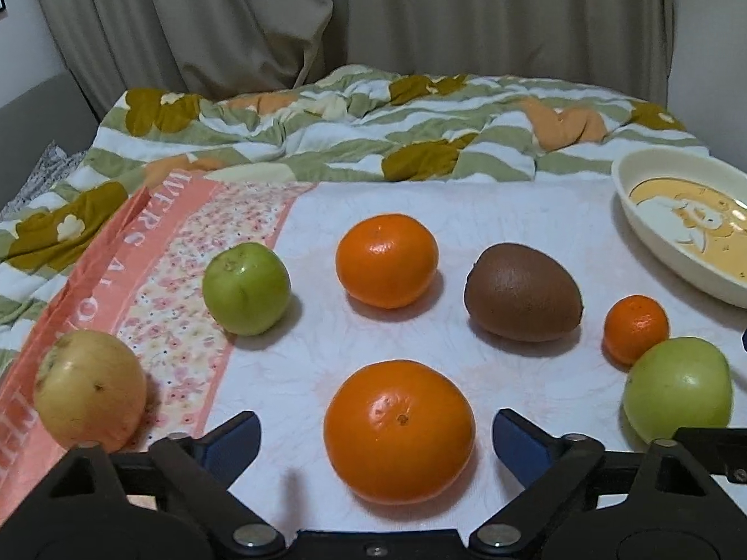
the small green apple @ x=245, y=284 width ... 2 inches.
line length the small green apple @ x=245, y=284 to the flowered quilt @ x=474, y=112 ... 33 inches.
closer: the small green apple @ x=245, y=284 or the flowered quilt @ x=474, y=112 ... The small green apple.
